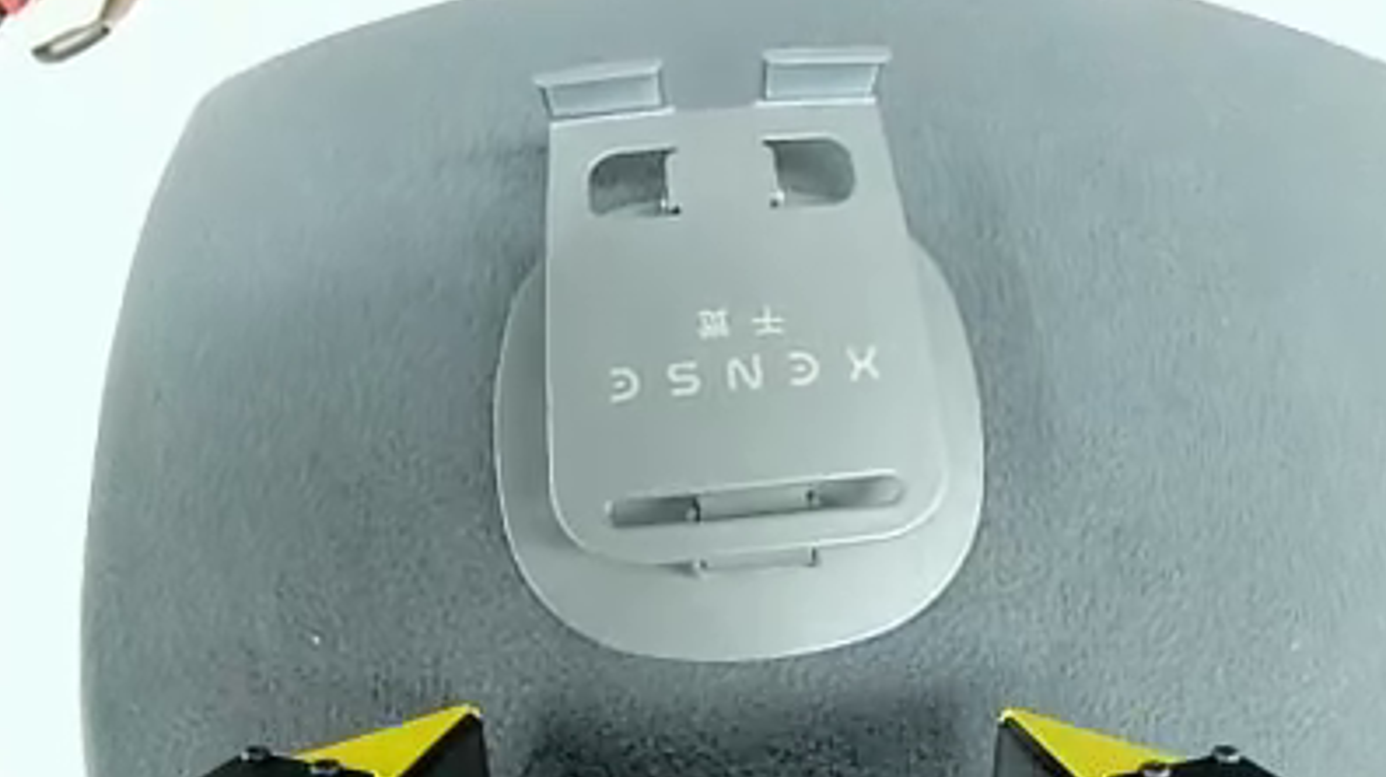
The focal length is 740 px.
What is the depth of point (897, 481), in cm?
10.4
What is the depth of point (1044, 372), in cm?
12.7
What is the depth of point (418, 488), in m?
0.122
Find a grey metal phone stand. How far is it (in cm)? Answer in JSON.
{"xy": [743, 456], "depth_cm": 10.3}
